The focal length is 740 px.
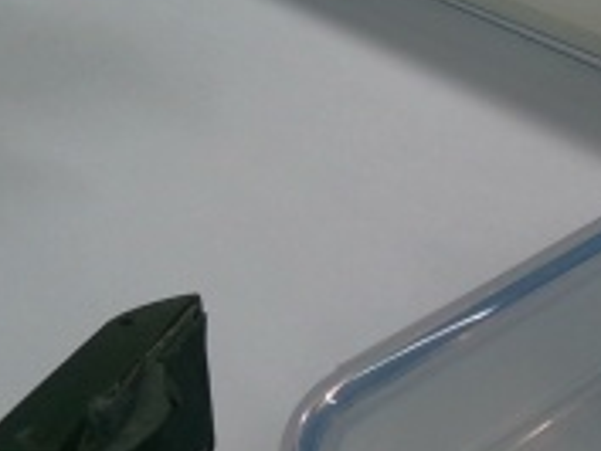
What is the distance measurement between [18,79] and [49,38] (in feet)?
0.095

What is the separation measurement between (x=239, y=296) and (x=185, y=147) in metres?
0.079

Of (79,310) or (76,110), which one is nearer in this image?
(79,310)

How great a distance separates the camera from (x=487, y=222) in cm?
25.1

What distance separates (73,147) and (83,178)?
1.9 centimetres

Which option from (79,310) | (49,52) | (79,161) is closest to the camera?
(79,310)

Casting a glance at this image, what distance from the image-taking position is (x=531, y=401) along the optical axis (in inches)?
7.89

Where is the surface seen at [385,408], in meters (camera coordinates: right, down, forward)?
(0.024, 0.053, 0.208)

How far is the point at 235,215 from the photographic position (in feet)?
0.885

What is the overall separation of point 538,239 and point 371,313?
0.063 meters

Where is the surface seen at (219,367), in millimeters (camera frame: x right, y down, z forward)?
(-24, 43, 227)

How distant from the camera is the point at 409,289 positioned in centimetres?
23.6

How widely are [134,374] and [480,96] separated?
24.5 centimetres

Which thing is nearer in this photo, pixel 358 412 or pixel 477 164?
pixel 358 412

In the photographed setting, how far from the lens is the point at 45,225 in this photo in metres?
0.279

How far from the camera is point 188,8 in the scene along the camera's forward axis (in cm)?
36.7

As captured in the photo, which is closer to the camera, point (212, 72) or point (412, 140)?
point (412, 140)

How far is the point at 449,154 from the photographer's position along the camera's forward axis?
0.908ft

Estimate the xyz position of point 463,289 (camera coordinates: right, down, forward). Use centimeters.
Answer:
(5.3, 2.1, 23.2)

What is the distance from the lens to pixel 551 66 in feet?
0.993

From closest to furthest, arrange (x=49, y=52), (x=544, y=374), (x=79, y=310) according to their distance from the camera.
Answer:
(x=544, y=374) → (x=79, y=310) → (x=49, y=52)

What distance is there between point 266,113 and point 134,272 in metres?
0.089

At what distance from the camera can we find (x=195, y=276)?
0.831 ft
